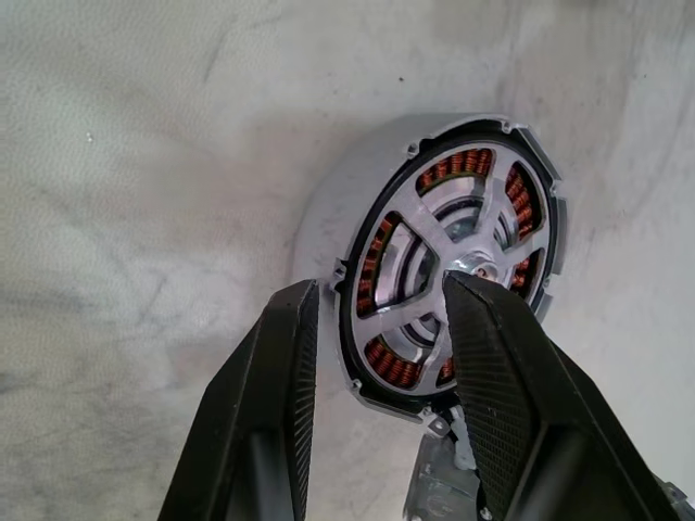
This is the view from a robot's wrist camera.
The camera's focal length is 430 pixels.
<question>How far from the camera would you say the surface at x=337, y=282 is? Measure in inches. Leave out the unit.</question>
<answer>4.4</answer>
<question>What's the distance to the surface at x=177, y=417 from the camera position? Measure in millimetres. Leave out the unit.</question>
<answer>120</answer>
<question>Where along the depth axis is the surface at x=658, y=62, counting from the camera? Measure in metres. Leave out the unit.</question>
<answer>0.193</answer>
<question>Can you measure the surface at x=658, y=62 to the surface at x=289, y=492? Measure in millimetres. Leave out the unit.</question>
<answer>236</answer>
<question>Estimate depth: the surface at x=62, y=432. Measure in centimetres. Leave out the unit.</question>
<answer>10.4</answer>
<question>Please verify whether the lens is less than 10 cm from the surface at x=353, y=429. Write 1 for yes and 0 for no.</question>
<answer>0</answer>
